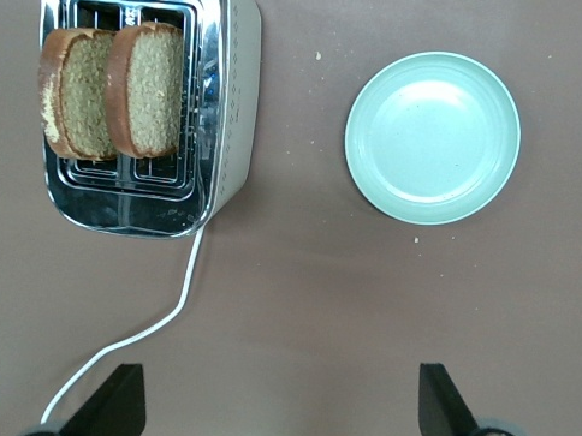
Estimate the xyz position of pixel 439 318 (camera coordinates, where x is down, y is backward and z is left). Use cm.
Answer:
(13.2, -60.5, -19.4)

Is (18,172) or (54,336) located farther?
(54,336)

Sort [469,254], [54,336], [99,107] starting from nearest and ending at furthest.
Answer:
[99,107]
[469,254]
[54,336]

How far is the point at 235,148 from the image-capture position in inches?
18.10

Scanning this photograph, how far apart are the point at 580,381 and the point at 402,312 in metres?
0.26

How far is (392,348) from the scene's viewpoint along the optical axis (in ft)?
2.04

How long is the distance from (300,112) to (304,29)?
0.310 ft

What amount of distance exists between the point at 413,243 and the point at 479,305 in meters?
0.12

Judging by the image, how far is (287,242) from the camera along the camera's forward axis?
59.7 cm

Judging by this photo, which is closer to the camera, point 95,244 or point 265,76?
point 265,76

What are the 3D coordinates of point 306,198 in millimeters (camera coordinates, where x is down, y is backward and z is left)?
(-24, -579, -19)

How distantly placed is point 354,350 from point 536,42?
44.1 cm

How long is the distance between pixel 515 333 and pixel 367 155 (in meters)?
0.31

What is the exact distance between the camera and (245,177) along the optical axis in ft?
1.81

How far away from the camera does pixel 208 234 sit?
60.4 cm

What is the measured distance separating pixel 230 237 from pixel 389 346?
255mm

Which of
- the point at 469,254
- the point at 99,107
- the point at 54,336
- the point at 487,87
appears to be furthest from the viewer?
the point at 54,336

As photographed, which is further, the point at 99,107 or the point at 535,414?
the point at 535,414

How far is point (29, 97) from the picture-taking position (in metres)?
0.58

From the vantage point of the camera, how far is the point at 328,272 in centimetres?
60.2

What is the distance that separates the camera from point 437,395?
127 millimetres

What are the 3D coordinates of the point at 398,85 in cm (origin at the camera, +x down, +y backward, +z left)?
(-15.2, -52.3, -12.4)

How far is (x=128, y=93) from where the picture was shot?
341mm
